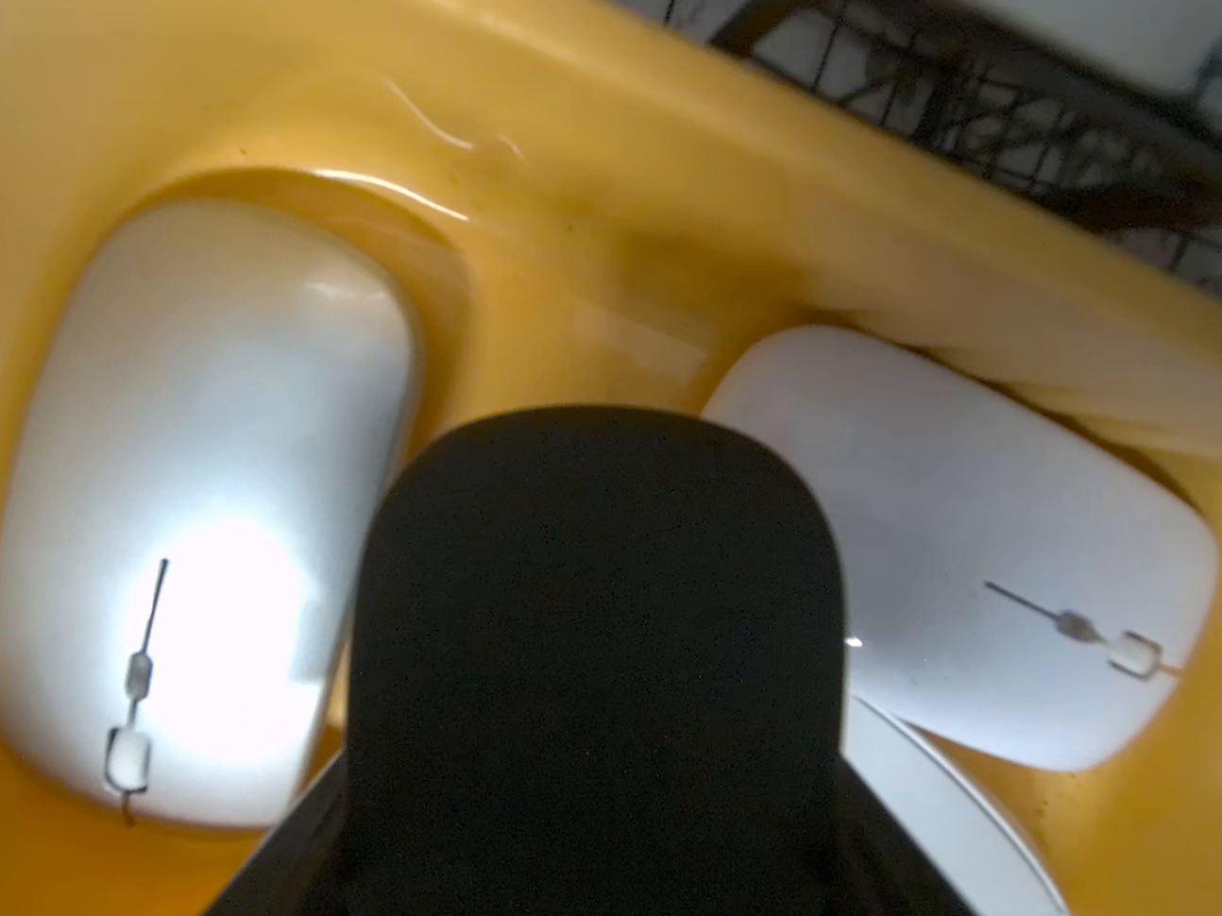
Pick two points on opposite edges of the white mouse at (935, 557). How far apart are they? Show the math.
True size ≈ 5.6 cm
Edge pixels: (862, 697), (1017, 402)
Size in the image = √((1017 - 862)² + (697 - 402)²) = 333 px
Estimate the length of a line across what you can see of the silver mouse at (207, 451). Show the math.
True size ≈ 9.7 cm
Edge pixels: (105, 804), (277, 215)
Size in the image = √((277 - 105)² + (804 - 215)²) = 614 px
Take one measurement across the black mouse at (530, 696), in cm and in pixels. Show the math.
True size ≈ 5.4 cm
Edge pixels: (349, 696), (843, 696)
Size in the image = 843 - 349 = 494 px
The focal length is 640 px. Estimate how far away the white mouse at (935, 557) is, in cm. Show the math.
Depth = focal length × true size / size in the image = 640 × 5.6 / 333 = 10.8 cm
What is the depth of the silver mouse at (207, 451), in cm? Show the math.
Depth = focal length × true size / size in the image = 640 × 9.7 / 614 = 10.1 cm
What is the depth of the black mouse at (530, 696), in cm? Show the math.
Depth = focal length × true size / size in the image = 640 × 5.4 / 494 = 7.0 cm
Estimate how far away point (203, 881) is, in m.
0.119
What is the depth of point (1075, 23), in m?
0.068
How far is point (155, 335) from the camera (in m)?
0.092
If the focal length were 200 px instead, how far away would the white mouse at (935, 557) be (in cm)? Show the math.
Depth = focal length × true size / size in the image = 200 × 5.6 / 333 = 3.4 cm
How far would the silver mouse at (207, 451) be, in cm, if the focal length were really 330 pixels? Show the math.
Depth = focal length × true size / size in the image = 330 × 9.7 / 614 = 5.2 cm
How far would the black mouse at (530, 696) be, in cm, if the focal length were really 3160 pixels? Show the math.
Depth = focal length × true size / size in the image = 3160 × 5.4 / 494 = 34.5 cm
